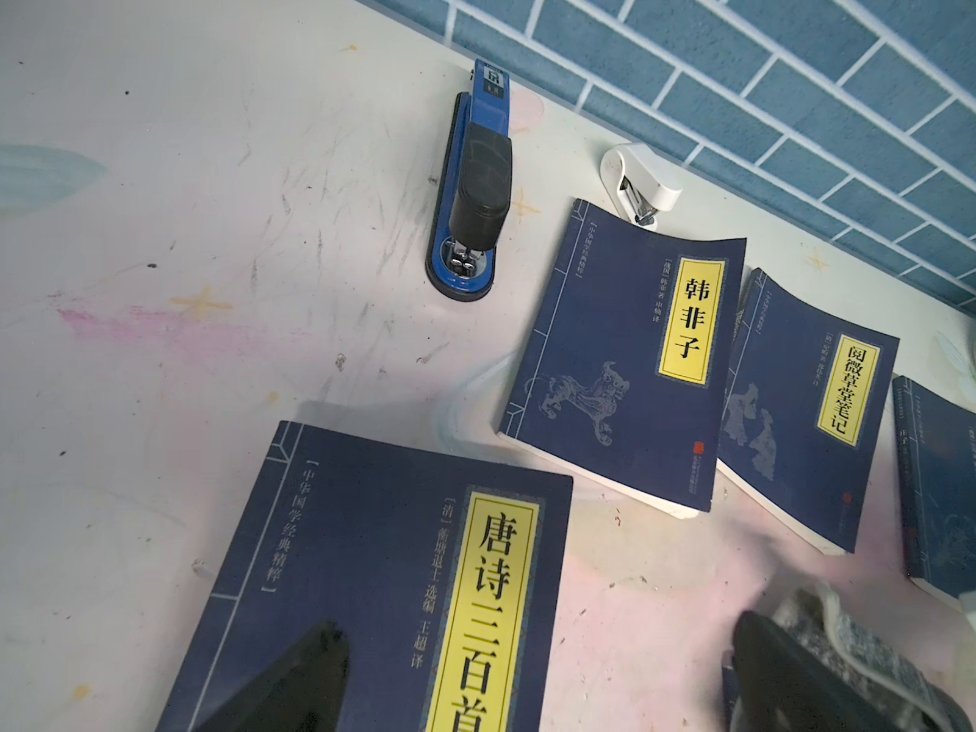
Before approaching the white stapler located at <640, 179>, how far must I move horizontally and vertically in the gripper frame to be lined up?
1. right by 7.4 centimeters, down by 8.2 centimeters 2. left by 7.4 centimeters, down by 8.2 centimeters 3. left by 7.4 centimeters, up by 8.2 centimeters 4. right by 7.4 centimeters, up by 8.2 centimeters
4
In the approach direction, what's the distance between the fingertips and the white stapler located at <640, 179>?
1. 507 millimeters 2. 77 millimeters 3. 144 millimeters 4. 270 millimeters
4
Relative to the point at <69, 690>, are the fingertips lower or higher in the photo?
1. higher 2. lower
1
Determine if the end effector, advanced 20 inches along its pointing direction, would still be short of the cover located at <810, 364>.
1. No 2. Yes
1
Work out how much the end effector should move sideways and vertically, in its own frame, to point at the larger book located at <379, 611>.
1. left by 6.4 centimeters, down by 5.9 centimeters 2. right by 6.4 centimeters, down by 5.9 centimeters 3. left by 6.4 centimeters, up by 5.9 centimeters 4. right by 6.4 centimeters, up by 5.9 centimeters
1
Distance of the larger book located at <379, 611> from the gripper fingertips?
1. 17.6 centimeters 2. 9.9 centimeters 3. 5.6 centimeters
2
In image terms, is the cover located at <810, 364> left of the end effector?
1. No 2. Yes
1
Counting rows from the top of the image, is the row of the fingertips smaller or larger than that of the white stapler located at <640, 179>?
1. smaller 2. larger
2
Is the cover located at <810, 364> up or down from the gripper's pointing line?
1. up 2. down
2
